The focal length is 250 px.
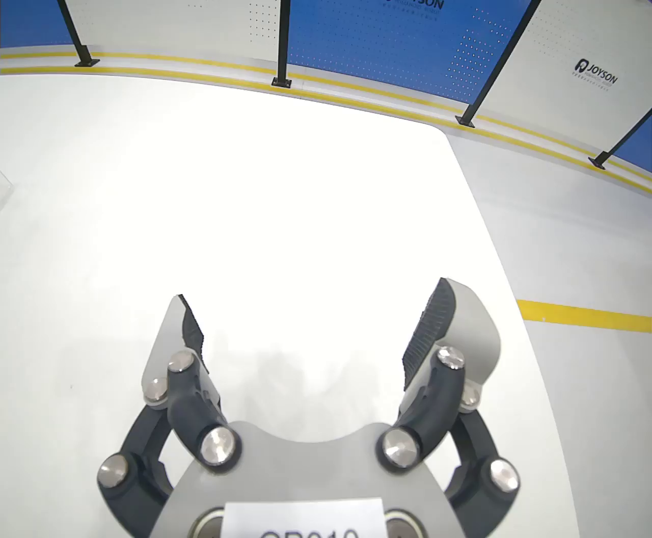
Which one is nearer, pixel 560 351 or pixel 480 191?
pixel 560 351

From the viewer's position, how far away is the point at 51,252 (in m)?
0.206

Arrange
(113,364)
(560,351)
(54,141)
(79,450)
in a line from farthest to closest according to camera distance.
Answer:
(560,351) > (54,141) > (113,364) > (79,450)

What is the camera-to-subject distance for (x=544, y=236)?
1404 millimetres

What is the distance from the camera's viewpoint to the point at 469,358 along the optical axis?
7.6 centimetres

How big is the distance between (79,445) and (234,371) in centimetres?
10.2

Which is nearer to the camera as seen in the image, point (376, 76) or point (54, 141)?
point (54, 141)

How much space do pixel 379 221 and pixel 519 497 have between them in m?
0.266

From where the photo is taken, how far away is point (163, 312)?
193 mm

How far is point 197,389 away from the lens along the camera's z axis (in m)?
0.071

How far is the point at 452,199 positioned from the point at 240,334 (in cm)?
32.1

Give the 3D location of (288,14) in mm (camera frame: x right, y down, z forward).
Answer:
(-185, -1566, 1507)

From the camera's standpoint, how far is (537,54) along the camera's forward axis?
5.137 ft

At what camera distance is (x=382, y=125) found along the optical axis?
430mm

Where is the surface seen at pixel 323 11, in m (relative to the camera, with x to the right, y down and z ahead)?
(0.039, -1.573, 1.495)

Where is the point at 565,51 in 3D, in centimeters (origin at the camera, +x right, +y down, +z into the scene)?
(177.8, -147.0, 150.6)

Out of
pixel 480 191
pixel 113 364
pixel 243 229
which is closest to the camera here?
pixel 113 364

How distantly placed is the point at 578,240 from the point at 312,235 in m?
2.085

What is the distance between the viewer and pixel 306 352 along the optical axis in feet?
0.629

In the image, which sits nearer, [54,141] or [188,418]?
[188,418]

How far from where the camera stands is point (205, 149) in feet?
1.044

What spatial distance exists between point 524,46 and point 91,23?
307.4 cm

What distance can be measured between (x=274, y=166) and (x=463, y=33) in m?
2.109
